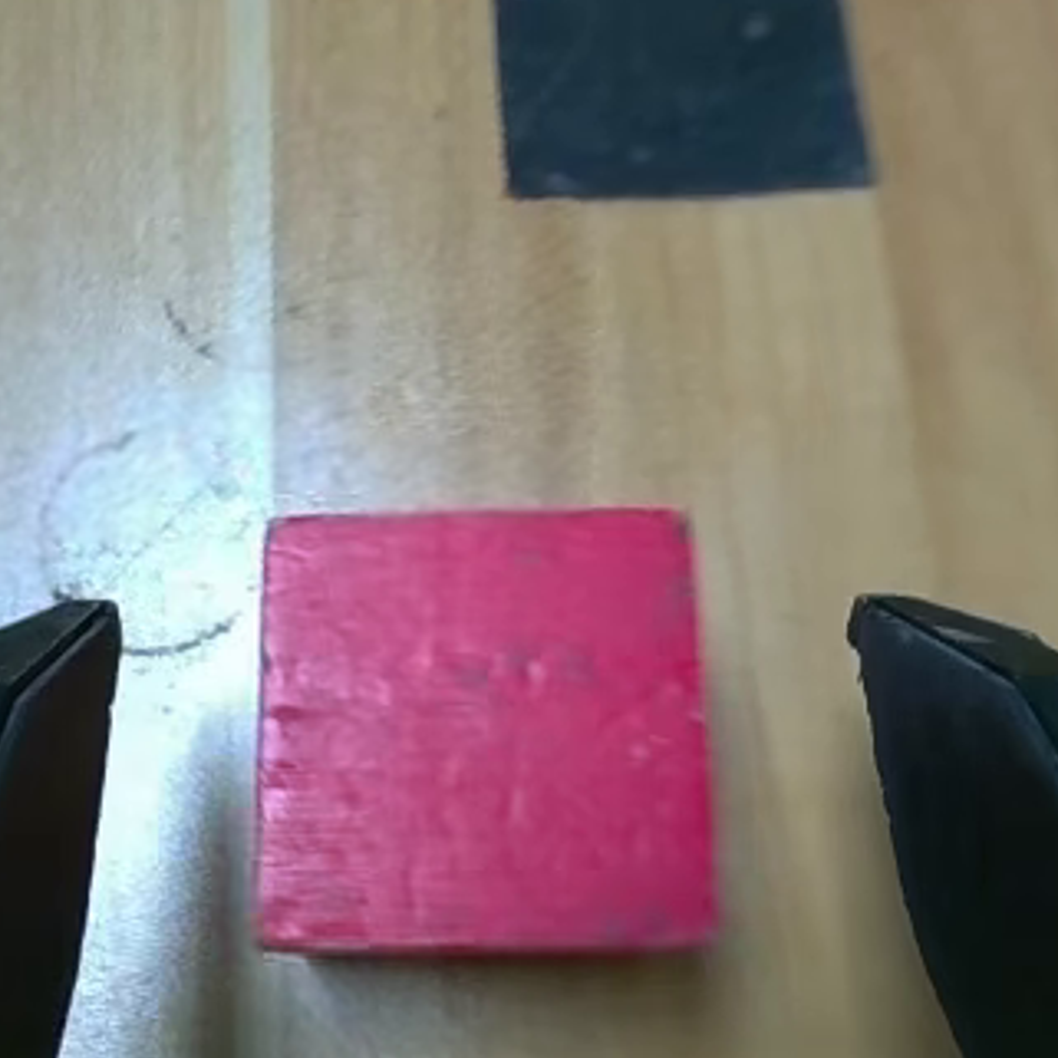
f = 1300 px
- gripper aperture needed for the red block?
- Approximately 39 mm.
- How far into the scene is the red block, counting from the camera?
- Approximately 115 mm.
